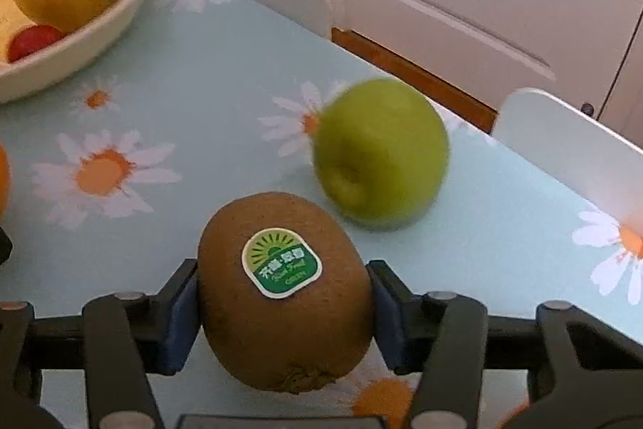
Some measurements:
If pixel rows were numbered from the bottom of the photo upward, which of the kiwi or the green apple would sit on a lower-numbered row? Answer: the kiwi
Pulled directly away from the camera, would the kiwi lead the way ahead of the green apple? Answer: no
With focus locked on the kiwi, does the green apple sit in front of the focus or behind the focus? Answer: behind the focus
